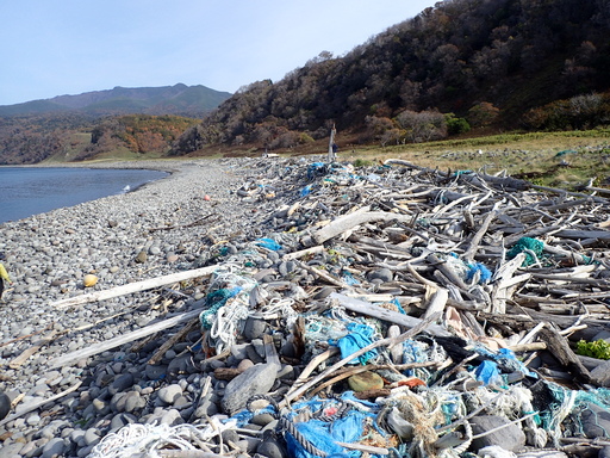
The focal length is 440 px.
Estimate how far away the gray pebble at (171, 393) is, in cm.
310.0
